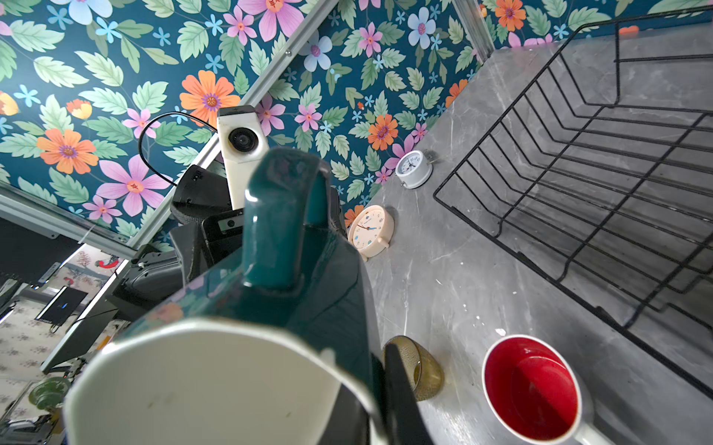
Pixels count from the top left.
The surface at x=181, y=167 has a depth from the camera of 605 mm.
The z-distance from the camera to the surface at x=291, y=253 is 70 mm.
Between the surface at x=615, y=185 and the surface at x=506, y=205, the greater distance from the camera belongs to the surface at x=506, y=205.
